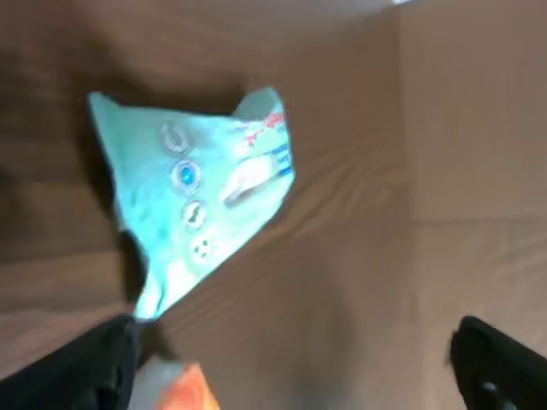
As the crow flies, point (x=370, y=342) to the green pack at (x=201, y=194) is 35 centimetres.
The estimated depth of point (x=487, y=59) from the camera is 60 centimetres.
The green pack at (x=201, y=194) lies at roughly 15 centimetres from the camera.
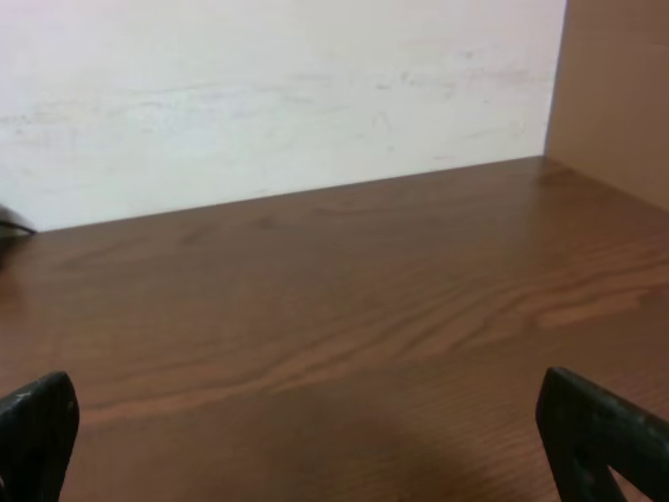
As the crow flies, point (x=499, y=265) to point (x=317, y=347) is 20 centimetres.
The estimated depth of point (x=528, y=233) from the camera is 50 centimetres.
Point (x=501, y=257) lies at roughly 46 centimetres from the camera.
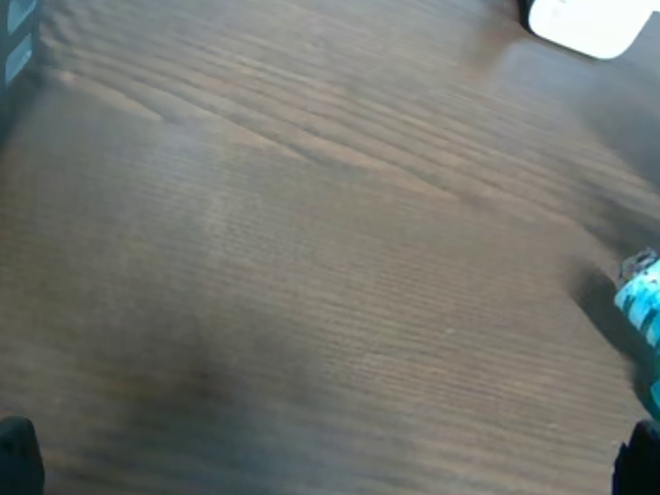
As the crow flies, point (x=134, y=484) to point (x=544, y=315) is 20 centimetres.
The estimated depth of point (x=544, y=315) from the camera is 30 centimetres.
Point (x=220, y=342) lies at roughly 23 centimetres from the camera.
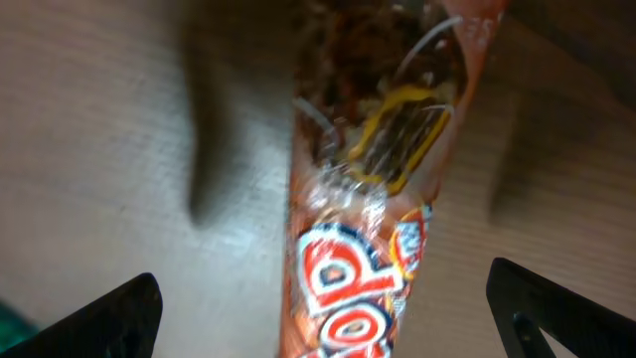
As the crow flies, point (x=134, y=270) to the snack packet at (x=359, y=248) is 10 centimetres.
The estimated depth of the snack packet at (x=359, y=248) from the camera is 7 centimetres.
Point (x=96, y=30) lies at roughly 8 centimetres from the camera.
